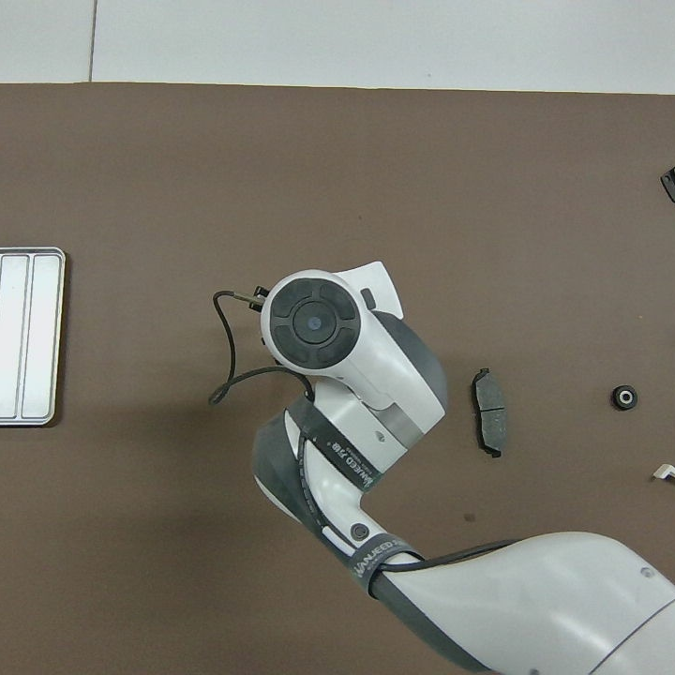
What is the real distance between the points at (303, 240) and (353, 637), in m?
0.530
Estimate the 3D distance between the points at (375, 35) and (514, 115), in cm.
23.6
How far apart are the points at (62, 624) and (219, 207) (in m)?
0.582
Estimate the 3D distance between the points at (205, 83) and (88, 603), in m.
0.726
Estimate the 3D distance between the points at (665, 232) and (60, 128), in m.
0.871
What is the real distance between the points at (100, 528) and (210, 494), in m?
0.149
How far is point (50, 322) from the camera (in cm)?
86.4
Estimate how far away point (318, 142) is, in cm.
92.5
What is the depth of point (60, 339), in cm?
86.5
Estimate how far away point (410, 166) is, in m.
0.919
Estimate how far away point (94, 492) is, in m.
0.845
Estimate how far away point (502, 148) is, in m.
0.923
